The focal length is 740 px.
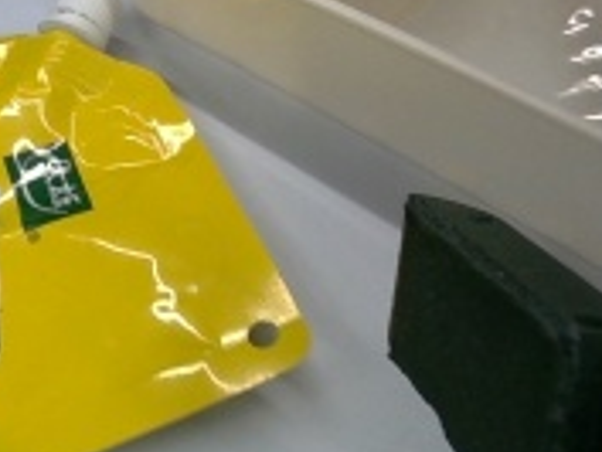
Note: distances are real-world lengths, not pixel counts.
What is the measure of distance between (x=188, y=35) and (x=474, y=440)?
0.553 ft

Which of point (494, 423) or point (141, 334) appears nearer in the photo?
point (494, 423)

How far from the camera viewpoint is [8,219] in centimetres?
18.3

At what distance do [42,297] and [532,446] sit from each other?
0.402 feet

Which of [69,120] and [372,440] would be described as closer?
[372,440]

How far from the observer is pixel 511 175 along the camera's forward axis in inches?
7.30

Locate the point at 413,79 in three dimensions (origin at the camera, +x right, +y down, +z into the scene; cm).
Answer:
(2.4, -3.4, 17.8)

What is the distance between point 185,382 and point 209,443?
0.019m

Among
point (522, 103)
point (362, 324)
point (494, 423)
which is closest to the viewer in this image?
point (494, 423)

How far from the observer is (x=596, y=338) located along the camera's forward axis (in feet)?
0.251

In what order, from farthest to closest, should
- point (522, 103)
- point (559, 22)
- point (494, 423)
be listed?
point (559, 22)
point (522, 103)
point (494, 423)

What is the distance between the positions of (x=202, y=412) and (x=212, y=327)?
2.2 centimetres

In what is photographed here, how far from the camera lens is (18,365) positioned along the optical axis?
0.526 ft

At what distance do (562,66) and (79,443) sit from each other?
0.175m

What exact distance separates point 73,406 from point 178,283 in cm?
3.7

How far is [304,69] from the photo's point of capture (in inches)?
7.94

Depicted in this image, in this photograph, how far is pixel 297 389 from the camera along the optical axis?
6.98 inches

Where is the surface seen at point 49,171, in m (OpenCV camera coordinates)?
(-0.069, -0.015, 0.195)

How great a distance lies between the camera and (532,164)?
17.8 cm

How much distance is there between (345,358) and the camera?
0.182 m

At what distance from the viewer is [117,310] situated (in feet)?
0.551

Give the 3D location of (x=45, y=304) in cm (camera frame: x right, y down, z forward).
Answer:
(-6.1, 1.9, 16.9)

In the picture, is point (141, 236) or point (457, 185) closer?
point (141, 236)
